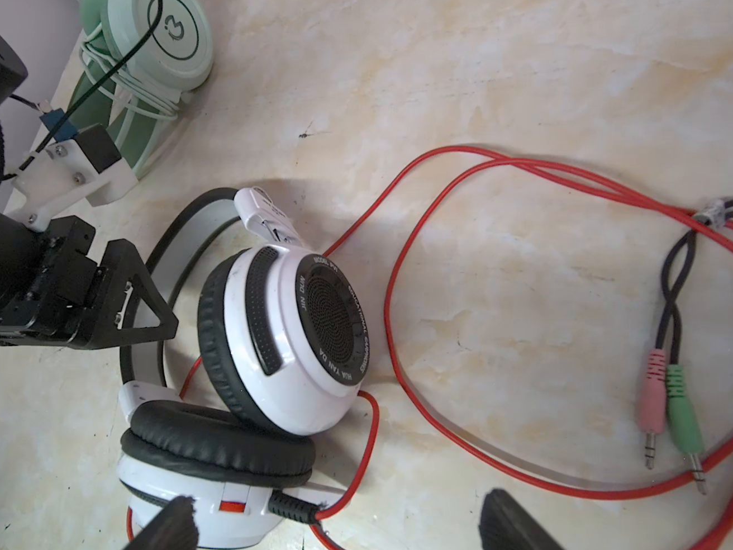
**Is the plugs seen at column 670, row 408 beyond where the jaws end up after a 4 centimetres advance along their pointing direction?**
yes

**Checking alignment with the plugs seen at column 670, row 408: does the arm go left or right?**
Right.

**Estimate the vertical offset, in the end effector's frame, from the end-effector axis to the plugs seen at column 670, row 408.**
2.5 centimetres down.

